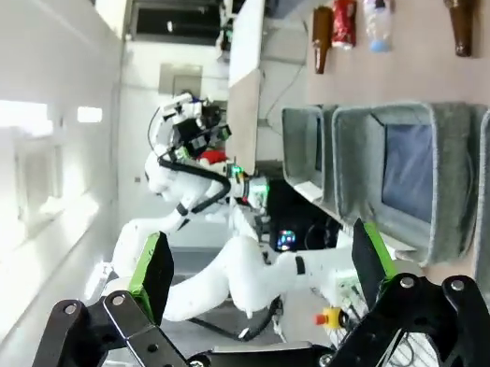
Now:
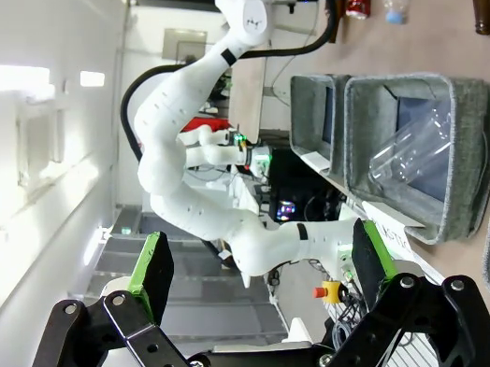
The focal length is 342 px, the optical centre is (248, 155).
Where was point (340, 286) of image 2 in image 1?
[341, 312]
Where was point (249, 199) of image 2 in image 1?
[248, 230]
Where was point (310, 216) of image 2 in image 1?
[311, 244]
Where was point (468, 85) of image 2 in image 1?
[449, 109]
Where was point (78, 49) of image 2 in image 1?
[74, 85]
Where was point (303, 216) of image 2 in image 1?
[304, 244]
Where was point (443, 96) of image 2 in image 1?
[427, 121]
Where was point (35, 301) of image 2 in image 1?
[37, 335]
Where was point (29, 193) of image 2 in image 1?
[29, 228]
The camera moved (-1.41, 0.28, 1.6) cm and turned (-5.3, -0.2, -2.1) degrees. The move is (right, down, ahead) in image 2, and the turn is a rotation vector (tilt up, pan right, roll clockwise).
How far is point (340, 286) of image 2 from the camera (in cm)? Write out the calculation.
In image 1: (341, 312)
Lens distortion: too large to triangulate
Depth by eye ≈ 101.1 cm
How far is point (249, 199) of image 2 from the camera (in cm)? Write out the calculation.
In image 1: (248, 230)
Lens distortion: small
Corrected for the turn = (248, 230) rotated by (5.3, 0.2, 2.1) degrees = (247, 197)
Disparity in x = 247 - 249 = -2 px, too small to triangulate
Depth by eye ≈ 234.7 cm
